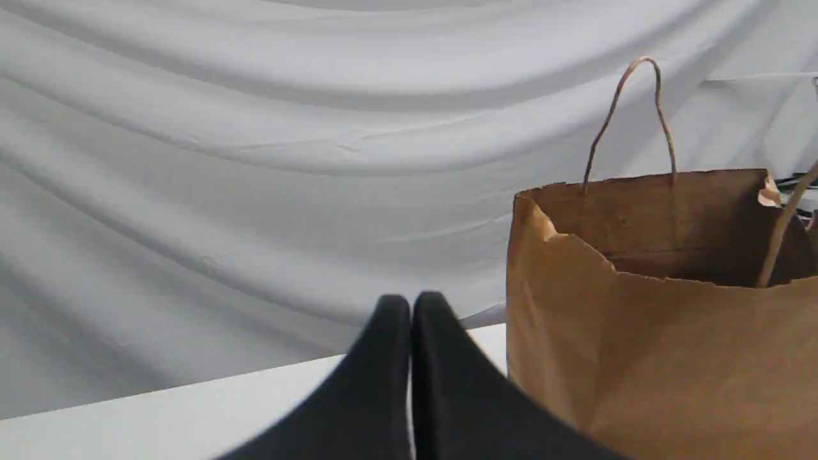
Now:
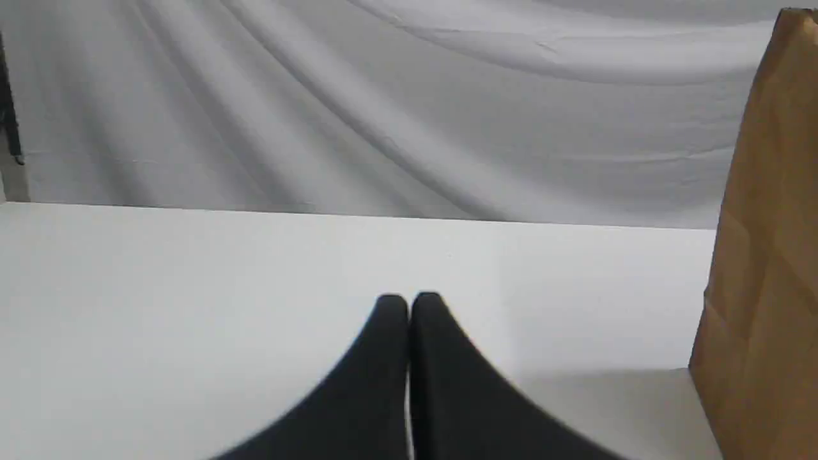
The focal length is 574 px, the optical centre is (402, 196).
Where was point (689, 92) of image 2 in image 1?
[482, 168]
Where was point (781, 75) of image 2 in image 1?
[525, 264]
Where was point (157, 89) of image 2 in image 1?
out of view
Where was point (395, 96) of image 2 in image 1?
[207, 216]
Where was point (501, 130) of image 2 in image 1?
[323, 230]
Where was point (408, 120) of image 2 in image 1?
[226, 237]
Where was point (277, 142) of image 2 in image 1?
[79, 287]
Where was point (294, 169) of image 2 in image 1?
[106, 312]
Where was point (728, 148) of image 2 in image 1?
hidden
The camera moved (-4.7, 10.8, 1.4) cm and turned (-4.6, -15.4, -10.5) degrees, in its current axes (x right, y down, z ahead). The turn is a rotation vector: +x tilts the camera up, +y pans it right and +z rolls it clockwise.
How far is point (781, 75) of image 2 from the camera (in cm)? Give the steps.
In image 1: (525, 264)
Lens distortion: small
Without the rotation = (525, 264) rotated by (4.6, 15.4, 10.5) degrees = (686, 260)
Shift in y = 260 - 75 = 185 px
Pixels from centre = 260 - 196 = 64 px
Depth = (focal length · move down - pixels from centre · move ahead) / shift = (574 · 10.8 - 64 · 1.4) / 185 = (6199.2 - 89.6) / 185 = 6109.6 / 185 = 33.0 cm
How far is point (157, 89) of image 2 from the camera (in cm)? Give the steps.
In image 1: out of view, so can't triangulate
Estimated depth ≈ 116.2 cm
